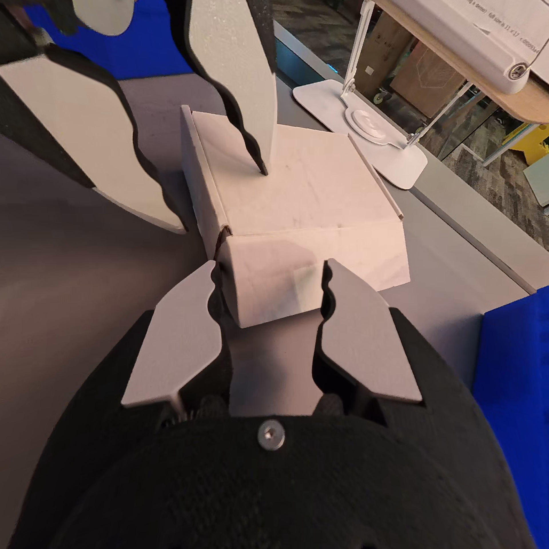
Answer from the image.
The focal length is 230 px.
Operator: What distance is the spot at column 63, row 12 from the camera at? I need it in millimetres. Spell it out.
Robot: Sixty-five millimetres.
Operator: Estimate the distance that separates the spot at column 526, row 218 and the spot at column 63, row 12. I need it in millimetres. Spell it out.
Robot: Three thousand seven hundred ninety-five millimetres.
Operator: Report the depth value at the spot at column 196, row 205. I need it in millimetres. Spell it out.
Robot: One hundred seventy millimetres.
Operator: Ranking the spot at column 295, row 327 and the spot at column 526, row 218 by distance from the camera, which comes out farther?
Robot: The spot at column 526, row 218.
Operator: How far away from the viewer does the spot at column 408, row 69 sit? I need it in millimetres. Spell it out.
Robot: Two thousand one hundred ninety-three millimetres.
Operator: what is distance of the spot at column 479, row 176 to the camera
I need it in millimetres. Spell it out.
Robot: Two thousand six hundred fifty millimetres.
